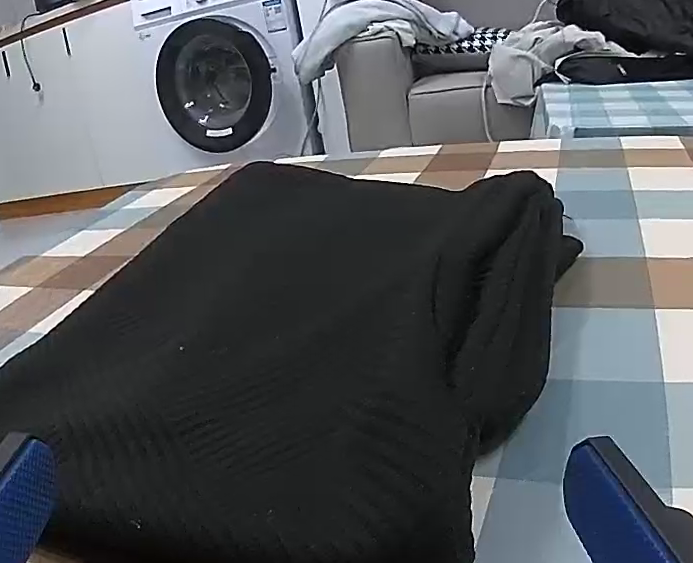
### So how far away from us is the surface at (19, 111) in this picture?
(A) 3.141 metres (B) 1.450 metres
A

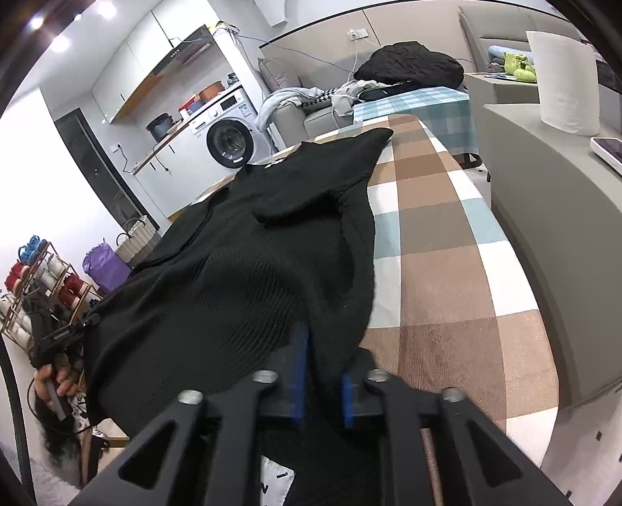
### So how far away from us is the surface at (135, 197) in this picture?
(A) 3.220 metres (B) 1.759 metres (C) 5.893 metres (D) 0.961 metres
A

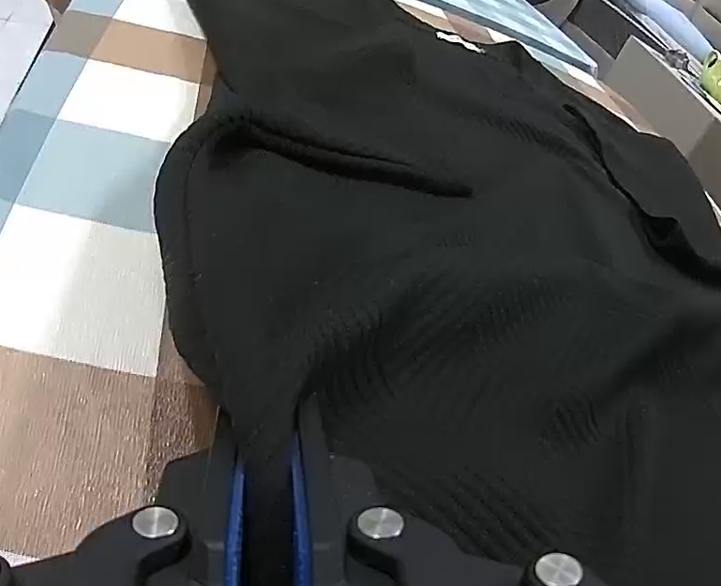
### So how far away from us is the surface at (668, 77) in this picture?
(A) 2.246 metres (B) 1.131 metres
B

